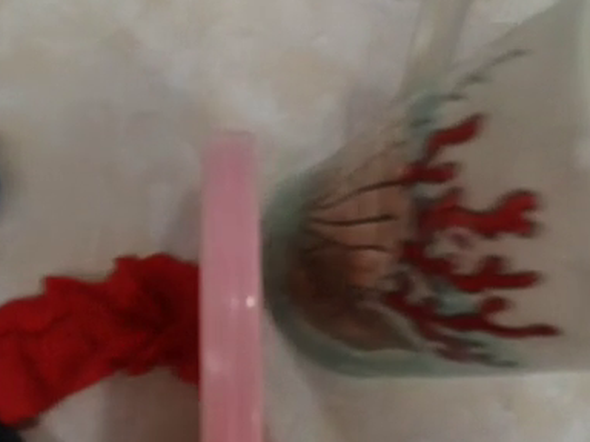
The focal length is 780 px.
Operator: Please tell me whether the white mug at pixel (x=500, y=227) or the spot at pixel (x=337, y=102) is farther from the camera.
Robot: The farther one is the spot at pixel (x=337, y=102).
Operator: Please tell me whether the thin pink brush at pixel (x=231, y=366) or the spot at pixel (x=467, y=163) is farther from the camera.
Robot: The farther one is the spot at pixel (x=467, y=163).
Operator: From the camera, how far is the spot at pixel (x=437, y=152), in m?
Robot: Somewhere near 0.179 m.
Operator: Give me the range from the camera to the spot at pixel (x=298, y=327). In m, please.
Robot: Somewhere near 0.243 m.
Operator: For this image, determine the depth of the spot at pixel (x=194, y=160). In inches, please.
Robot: It's about 9.9 in away.
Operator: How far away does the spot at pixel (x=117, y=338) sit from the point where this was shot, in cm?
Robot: Roughly 21.3 cm.
